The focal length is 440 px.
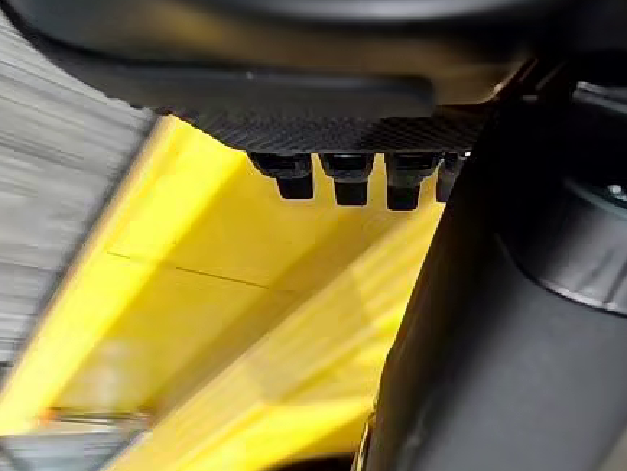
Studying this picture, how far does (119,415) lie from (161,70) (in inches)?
52.76

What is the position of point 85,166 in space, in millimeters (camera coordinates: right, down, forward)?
(-382, -117, 816)

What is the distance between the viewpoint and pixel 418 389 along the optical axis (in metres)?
0.077

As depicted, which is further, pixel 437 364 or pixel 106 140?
pixel 106 140

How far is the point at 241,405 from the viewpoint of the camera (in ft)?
1.128

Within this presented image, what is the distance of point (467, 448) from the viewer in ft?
0.241

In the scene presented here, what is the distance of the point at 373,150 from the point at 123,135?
0.771m

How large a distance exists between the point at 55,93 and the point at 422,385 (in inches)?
30.75

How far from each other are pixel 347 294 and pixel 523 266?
0.740ft

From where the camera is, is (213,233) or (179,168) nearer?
(179,168)

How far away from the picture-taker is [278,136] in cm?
8.7

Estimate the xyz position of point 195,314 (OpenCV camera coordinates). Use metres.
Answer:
(-0.226, 0.154, 0.899)

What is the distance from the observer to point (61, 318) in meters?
0.828

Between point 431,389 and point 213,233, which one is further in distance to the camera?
point 213,233

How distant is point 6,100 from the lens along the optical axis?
70.8cm

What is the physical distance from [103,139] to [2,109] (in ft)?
0.428

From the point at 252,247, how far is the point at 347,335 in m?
0.516

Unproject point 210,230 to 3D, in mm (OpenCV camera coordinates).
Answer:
(-157, -8, 712)

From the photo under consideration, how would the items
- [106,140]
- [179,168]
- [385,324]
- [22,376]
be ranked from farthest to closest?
[22,376] > [106,140] > [179,168] > [385,324]

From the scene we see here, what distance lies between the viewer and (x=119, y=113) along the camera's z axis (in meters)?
0.748

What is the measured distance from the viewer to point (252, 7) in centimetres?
4.4

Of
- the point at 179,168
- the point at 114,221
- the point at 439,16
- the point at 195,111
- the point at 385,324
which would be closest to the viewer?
the point at 439,16

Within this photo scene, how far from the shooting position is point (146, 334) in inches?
36.25
